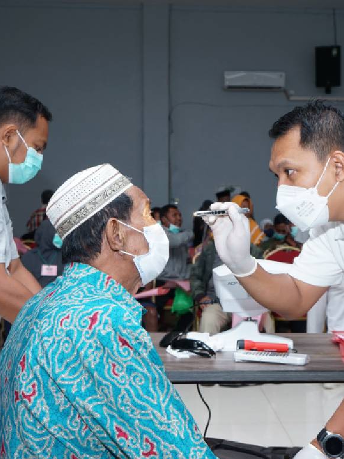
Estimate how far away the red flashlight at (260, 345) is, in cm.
185.8
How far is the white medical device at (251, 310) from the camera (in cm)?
195.9
